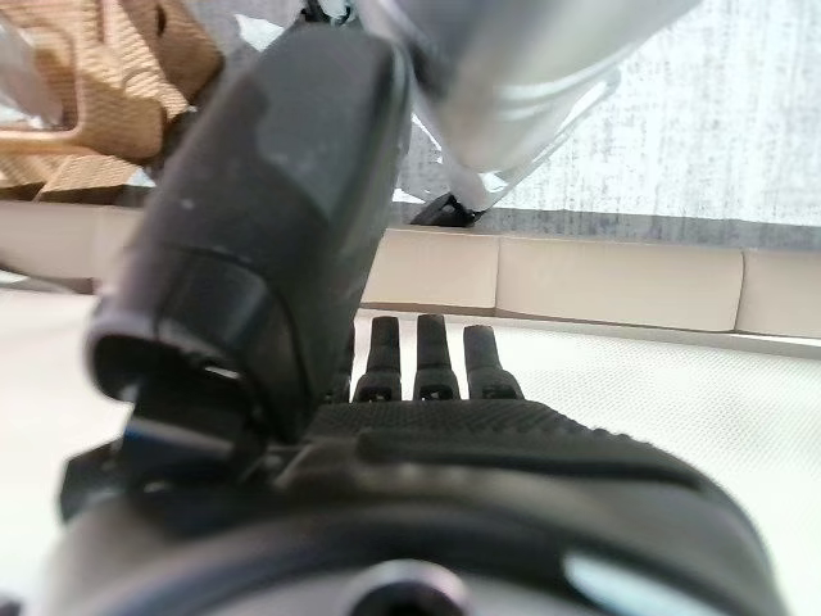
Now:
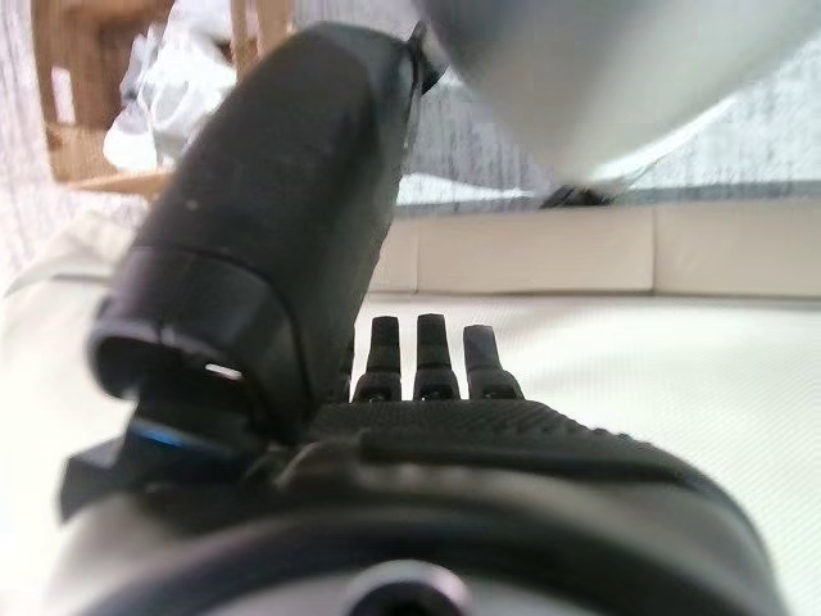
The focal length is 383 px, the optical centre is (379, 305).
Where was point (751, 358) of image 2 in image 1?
[560, 381]
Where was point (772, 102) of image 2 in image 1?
[610, 143]
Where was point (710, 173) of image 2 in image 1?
[557, 200]
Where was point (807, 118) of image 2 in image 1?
[635, 161]
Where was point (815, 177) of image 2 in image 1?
[636, 212]
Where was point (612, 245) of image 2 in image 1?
[468, 267]
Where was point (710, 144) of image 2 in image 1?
[559, 174]
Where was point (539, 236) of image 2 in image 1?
[408, 252]
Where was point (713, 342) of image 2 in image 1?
[534, 365]
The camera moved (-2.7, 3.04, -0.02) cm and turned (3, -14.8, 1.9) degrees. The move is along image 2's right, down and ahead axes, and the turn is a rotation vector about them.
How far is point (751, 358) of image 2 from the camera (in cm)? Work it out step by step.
Match in image 1: (560, 381)
Lens distortion: small
Corrected for the turn = (560, 381) rotated by (-3, 14.8, -1.9) degrees = (709, 409)
Shift in y = 409 - 358 = 51 px
Pixels from centre = 409 - 305 = 104 px
Depth = (focal length · move down - pixels from centre · move ahead) / shift = (383 · 3.04 - 104 · (-0.02)) / 51 = (1164.32 - (-2.08)) / 51 = 1166.4 / 51 = 22.9 cm
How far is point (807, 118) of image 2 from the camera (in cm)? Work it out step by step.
Match in image 1: (635, 161)
Lens distortion: too large to triangulate
Depth by eye ≈ 42.8 cm
